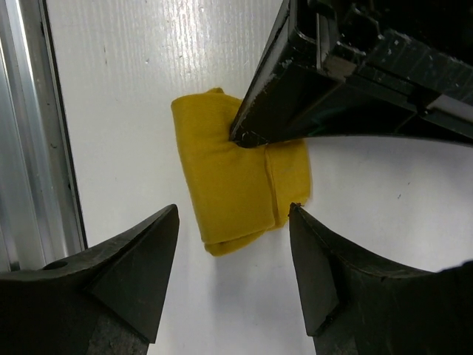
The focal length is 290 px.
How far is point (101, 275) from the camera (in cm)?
7.1
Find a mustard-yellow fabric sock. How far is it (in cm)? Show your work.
Location: (244, 188)
Endpoints: (186, 180), (306, 148)
Size in the image = √((306 - 186)² + (180 - 148)²) = 124 px
Actual size ≈ 7.6 cm
Depth = focal length · actual size / size in the image = 290 · 7.6 / 124 = 17.8 cm
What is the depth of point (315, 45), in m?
0.09
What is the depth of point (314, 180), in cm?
18.9
